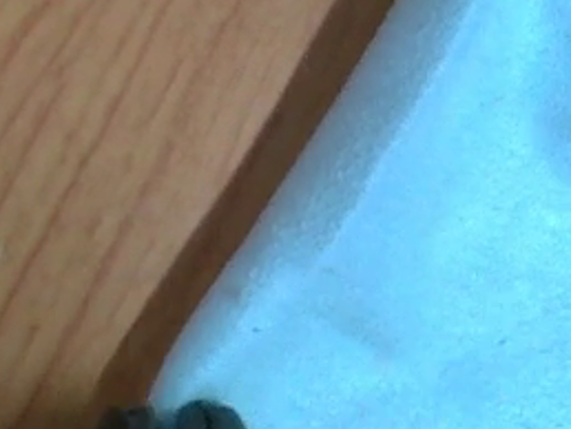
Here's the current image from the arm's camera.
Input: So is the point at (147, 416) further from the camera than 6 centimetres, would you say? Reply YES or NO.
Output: YES
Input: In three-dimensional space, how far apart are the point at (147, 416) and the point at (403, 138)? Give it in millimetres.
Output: About 44 millimetres.
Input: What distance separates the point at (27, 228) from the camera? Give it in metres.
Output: Close to 0.095 metres.
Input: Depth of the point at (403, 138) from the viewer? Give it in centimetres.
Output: Depth: 10.6 centimetres.
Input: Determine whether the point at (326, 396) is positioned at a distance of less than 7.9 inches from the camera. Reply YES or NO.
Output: YES
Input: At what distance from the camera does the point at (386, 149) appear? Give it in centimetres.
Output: Depth: 10.5 centimetres.
